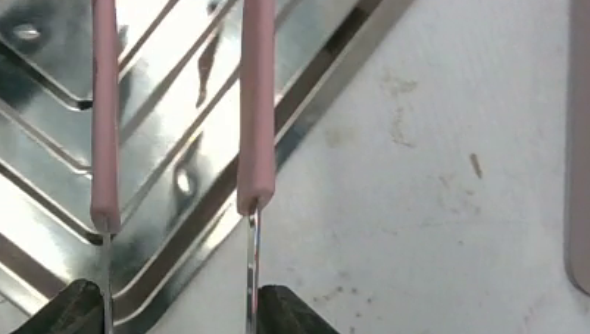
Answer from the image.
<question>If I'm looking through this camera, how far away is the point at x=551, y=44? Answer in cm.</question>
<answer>Approx. 33.8 centimetres.</answer>
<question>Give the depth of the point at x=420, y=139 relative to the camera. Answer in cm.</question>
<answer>Approx. 32.2 centimetres.</answer>
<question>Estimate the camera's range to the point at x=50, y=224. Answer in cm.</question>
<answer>Approx. 28.2 centimetres.</answer>
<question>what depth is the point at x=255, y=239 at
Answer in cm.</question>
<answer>Approx. 29.6 centimetres.</answer>
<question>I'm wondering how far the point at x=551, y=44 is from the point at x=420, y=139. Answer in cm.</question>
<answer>Approx. 8.0 centimetres.</answer>
